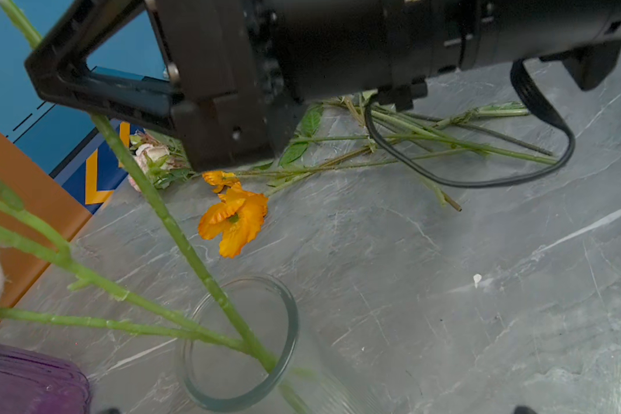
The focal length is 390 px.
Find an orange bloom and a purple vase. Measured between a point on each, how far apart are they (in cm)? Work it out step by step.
Orange bloom: at (231, 219), depth ≈ 36.5 cm
Purple vase: at (10, 411), depth ≈ 36.9 cm
Difference in the image plane ≈ 26.9 cm
Depth difference = 36.9 - 36.5 = 0.4 cm
Total distance = sqrt(difference in the image plane^2 + depth difference^2) = sqrt(26.9^2 + 0.4^2) = 26.9 cm
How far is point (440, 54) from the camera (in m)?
0.12
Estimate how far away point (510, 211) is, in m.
0.41
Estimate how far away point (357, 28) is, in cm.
11.1
